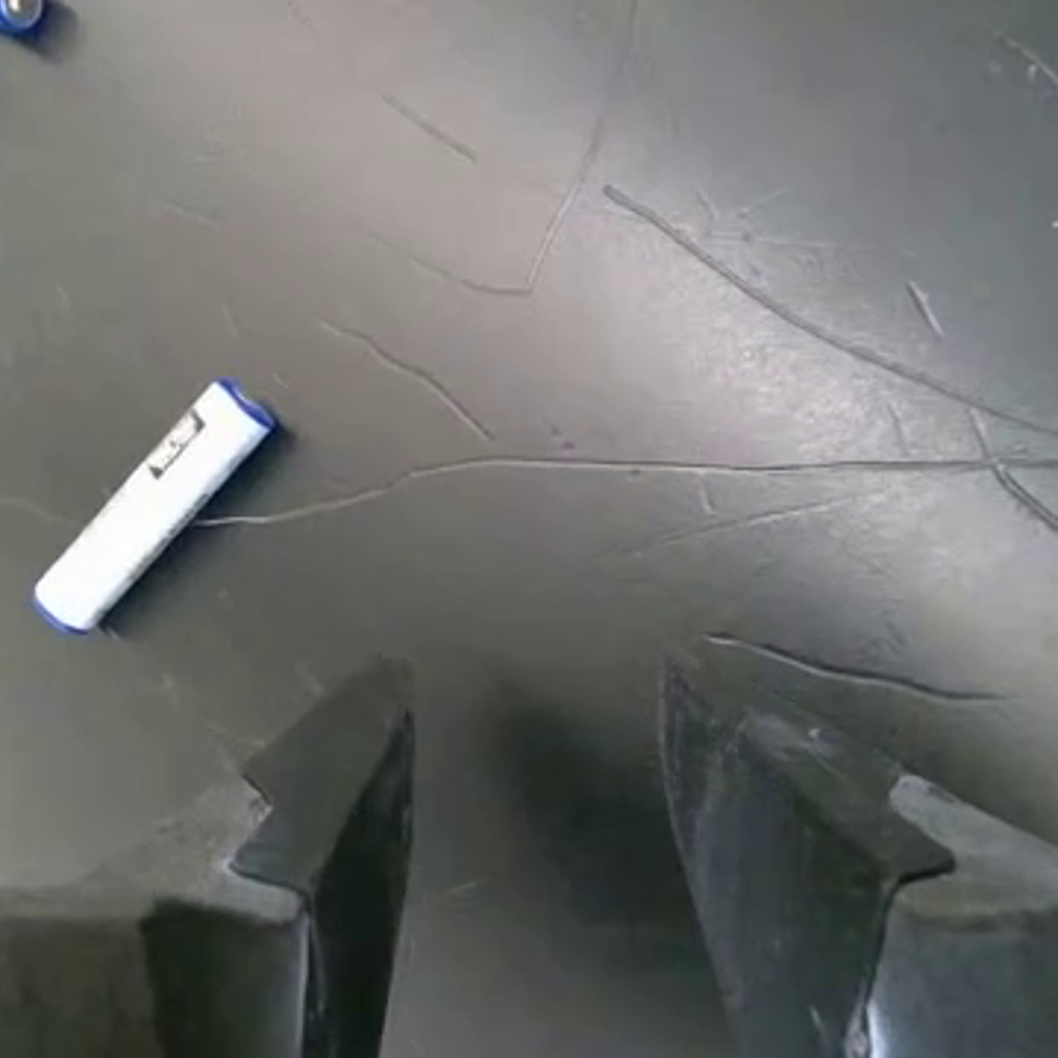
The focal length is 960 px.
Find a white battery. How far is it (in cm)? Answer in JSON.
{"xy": [224, 427], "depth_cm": 13.2}
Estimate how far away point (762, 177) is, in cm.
12.3
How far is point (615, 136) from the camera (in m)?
0.130
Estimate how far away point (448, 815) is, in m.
0.126
